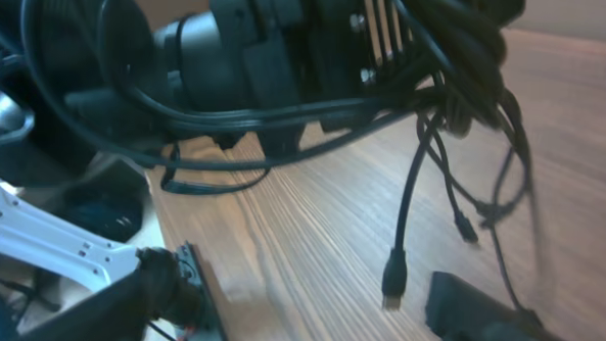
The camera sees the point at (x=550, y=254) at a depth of 0.379 m.
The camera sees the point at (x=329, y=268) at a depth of 0.493 m.
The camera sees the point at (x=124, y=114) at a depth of 0.149 m.
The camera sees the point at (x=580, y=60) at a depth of 0.517 m.
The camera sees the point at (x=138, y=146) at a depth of 0.160 m.
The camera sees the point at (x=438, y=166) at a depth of 0.514 m.
